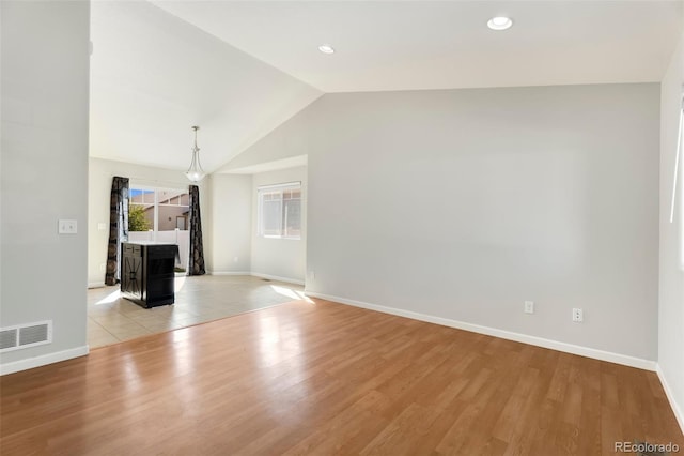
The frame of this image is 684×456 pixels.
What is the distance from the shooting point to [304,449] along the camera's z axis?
1.67m

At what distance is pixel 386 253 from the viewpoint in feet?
14.2

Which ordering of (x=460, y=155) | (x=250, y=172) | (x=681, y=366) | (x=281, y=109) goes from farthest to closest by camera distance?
(x=250, y=172), (x=281, y=109), (x=460, y=155), (x=681, y=366)

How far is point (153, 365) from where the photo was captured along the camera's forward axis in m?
2.62

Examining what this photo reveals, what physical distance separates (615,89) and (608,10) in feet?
3.78

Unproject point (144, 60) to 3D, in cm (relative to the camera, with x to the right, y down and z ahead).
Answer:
(-227, -192, 367)

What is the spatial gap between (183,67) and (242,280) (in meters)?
4.12

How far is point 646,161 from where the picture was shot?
9.05 ft

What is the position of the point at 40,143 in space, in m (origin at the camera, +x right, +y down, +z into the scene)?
(-2.38, -0.66, 2.52)

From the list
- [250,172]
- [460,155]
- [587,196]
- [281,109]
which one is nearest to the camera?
[587,196]

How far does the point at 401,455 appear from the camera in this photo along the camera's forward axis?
164 cm

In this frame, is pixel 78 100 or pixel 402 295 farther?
pixel 402 295

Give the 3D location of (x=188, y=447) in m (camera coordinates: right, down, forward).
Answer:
(-0.79, 1.14, 1.65)

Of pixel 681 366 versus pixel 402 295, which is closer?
pixel 681 366

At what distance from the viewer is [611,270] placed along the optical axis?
2881mm

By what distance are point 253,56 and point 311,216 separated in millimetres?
2410

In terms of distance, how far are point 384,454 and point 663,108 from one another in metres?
3.40

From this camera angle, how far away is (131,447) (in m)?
1.64

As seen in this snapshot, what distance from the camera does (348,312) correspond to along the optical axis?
4.33 m

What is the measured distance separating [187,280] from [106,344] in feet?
12.0

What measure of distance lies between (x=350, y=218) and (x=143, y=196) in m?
4.89

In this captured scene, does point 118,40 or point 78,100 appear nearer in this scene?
point 78,100

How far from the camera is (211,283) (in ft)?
20.8
